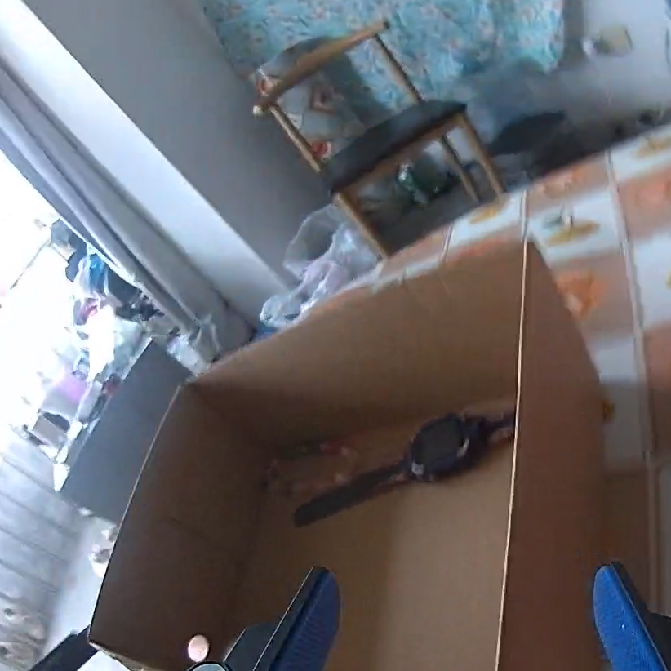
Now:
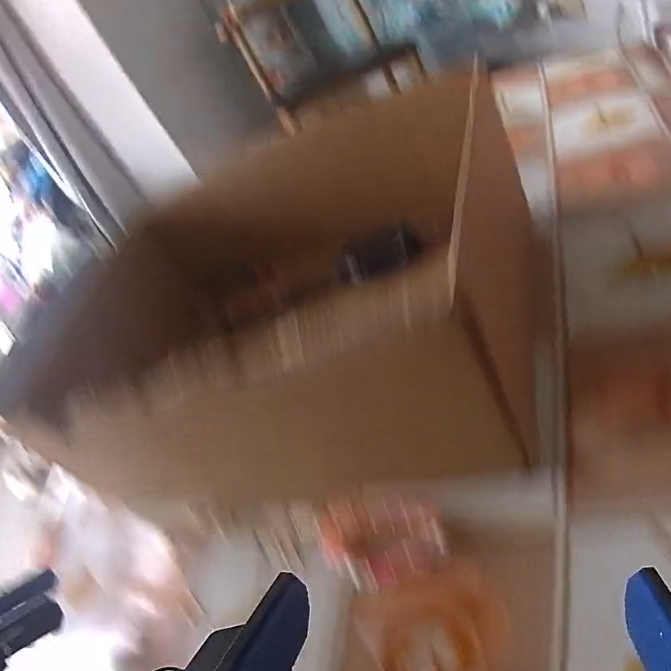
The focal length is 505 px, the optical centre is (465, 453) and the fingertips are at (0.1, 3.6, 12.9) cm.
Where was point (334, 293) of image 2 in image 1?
[400, 487]
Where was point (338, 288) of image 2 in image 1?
[404, 482]
